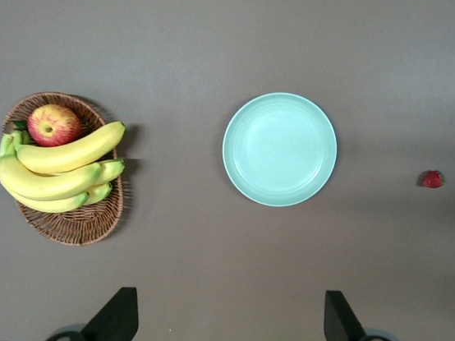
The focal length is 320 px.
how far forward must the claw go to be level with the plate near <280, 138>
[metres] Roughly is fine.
Roughly 0.41 m.
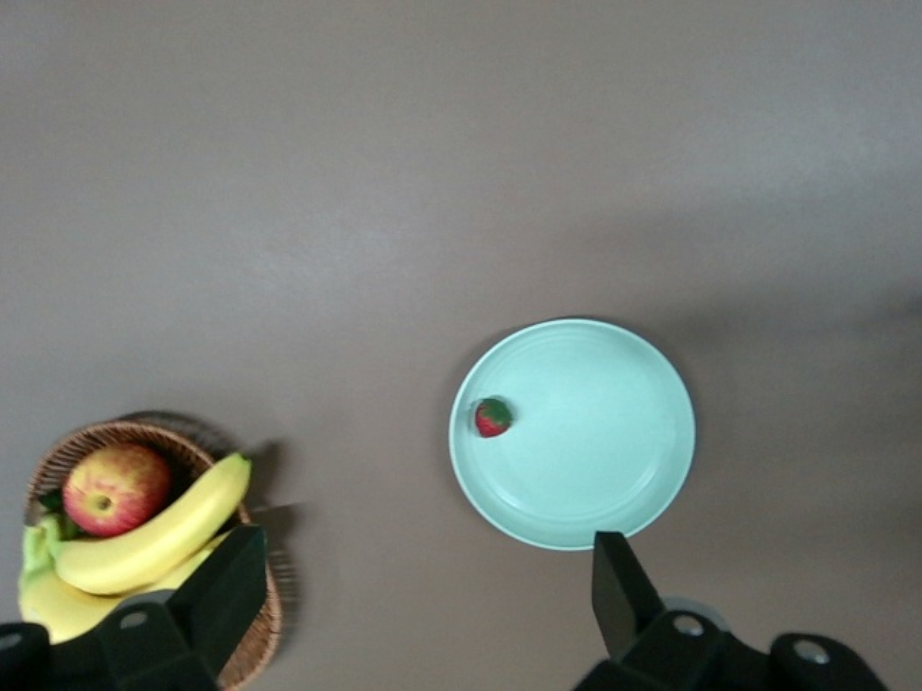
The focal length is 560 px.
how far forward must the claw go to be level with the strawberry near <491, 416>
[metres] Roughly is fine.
Roughly 0.29 m.
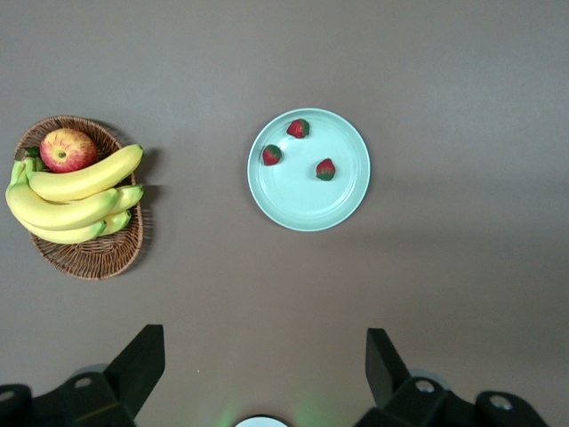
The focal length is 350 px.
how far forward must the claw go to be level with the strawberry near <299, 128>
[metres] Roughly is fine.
Roughly 0.39 m.
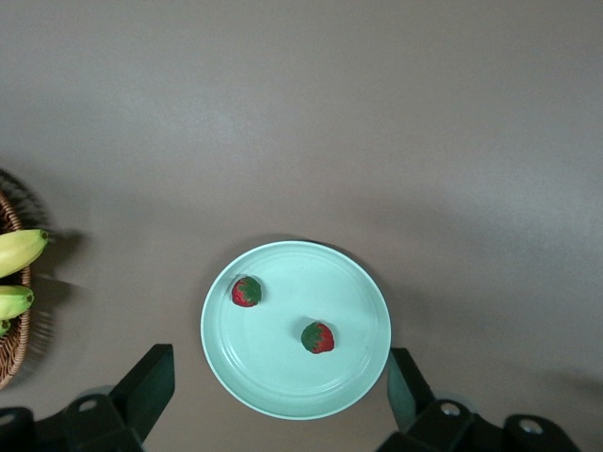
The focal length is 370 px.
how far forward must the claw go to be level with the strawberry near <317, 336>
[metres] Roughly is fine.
Roughly 0.20 m.
